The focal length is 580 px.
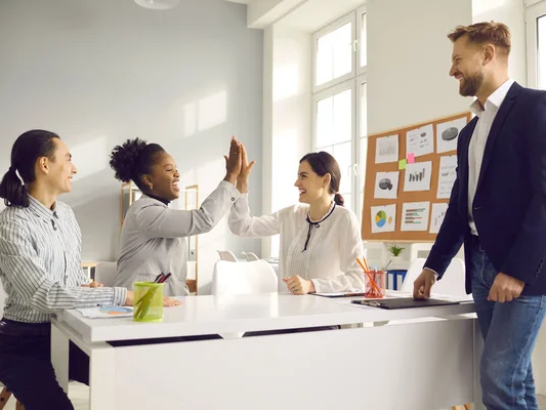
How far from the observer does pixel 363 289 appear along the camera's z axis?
2174mm

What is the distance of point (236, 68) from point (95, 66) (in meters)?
1.45

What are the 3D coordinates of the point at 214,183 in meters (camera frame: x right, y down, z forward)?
(-0.60, -0.22, 5.95)

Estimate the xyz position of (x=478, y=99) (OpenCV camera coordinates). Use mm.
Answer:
(612, -312, 1714)

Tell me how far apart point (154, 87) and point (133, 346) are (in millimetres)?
4797

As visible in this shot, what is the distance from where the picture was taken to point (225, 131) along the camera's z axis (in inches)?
239

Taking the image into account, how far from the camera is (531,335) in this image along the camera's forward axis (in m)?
1.51

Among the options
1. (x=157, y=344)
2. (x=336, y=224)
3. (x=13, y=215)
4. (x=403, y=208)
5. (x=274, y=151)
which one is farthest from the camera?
(x=274, y=151)

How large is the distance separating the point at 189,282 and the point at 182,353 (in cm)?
415

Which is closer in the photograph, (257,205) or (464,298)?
(464,298)

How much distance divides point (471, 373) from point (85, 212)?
435 centimetres

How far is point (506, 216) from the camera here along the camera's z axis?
153 cm

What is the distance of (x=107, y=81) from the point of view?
5.58 meters

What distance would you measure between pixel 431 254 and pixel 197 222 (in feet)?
2.53

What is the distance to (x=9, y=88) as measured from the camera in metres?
5.20

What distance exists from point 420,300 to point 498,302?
0.99 feet

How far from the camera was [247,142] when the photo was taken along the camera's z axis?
20.2 ft

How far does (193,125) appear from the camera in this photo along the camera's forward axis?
590cm

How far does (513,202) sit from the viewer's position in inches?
60.0

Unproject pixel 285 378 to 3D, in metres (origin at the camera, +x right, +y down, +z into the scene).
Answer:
(0.03, 0.44, 1.46)

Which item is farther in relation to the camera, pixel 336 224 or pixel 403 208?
pixel 403 208

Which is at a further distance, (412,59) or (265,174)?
(265,174)

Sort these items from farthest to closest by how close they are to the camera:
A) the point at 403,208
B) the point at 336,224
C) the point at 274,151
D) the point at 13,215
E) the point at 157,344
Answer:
1. the point at 274,151
2. the point at 403,208
3. the point at 336,224
4. the point at 13,215
5. the point at 157,344
